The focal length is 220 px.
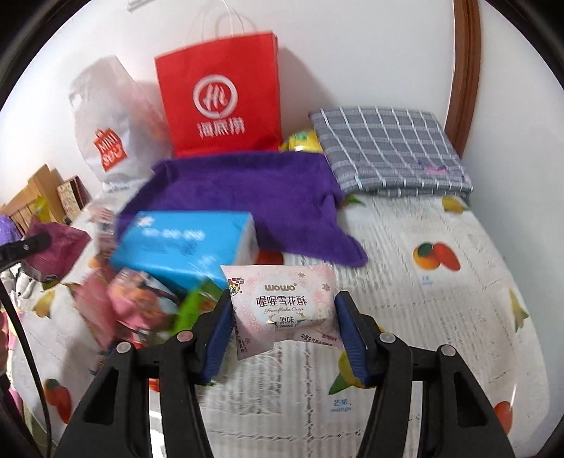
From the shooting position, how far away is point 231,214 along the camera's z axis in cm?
21.9

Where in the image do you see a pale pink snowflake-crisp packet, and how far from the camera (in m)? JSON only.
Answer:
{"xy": [286, 307], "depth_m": 0.098}

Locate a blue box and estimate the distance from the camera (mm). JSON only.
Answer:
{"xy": [187, 247], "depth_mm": 185}

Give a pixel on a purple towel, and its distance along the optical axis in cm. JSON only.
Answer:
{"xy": [243, 190], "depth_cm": 35.0}

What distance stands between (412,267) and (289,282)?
0.636ft

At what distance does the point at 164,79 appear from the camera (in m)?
0.272

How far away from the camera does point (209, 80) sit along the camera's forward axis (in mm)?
289

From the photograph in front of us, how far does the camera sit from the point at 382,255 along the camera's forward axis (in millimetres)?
247

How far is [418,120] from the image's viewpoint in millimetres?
390

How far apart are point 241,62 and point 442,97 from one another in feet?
1.648

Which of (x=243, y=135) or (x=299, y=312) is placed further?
(x=243, y=135)

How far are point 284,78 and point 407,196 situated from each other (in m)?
0.359

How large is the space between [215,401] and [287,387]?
6.2 centimetres

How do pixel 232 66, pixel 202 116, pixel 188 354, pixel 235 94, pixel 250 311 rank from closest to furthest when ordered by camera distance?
pixel 188 354 → pixel 250 311 → pixel 232 66 → pixel 235 94 → pixel 202 116

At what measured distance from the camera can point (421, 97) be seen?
0.381 metres

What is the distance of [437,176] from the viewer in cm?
33.4

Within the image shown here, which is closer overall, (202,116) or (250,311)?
(250,311)

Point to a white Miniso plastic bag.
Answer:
(109,123)

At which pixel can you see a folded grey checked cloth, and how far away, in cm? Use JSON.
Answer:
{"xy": [388, 148], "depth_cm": 37.4}

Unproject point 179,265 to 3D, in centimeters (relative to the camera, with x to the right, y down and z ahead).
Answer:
(-9.4, 2.2, 17.3)

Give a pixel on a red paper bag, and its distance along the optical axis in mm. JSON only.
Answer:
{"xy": [222, 95], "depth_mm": 314}

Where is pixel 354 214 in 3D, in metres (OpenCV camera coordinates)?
(0.097, -0.036, 0.302)

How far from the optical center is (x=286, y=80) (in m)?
0.388
